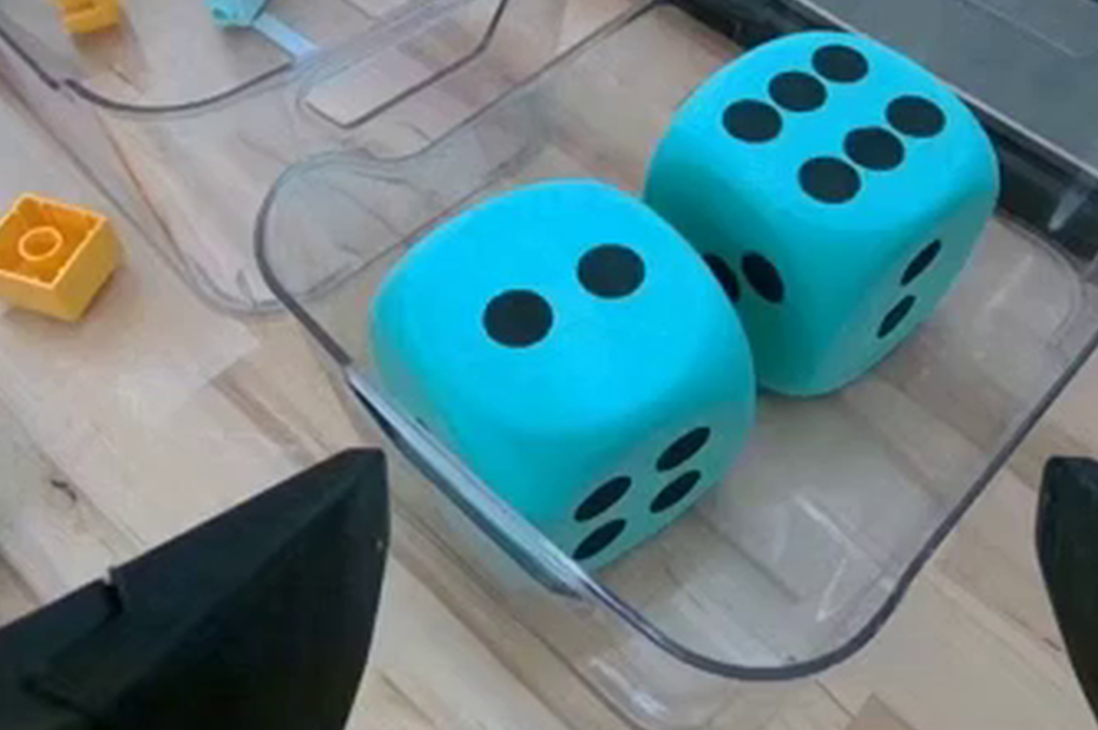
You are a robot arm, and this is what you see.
### Is the yellow-orange block located at (44, 261) less than 90mm wide from edge to edge?
yes

### Right or left? Which way must the yellow-orange block located at (44, 261) be moved for it to appear horizontally centred in the photo?
right

